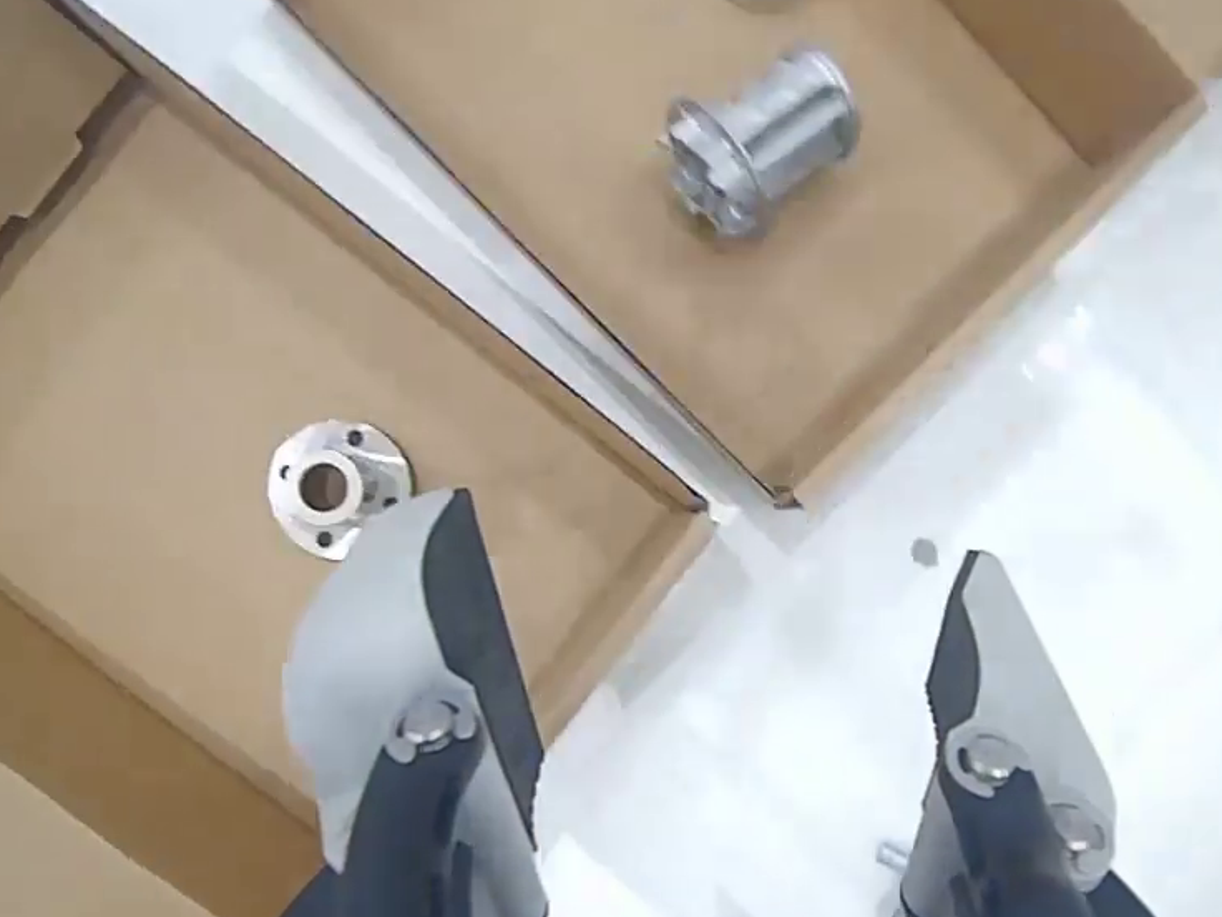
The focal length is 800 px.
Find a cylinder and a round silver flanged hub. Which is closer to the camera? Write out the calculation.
Cylinder: pixel (759, 145), depth ≈ 27.8 cm
Round silver flanged hub: pixel (339, 490), depth ≈ 31.9 cm
Comparison: 27.8 < 31.9
Closer to the camera: cylinder
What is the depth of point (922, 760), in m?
0.346
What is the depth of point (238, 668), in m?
0.328
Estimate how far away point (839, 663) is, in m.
0.341
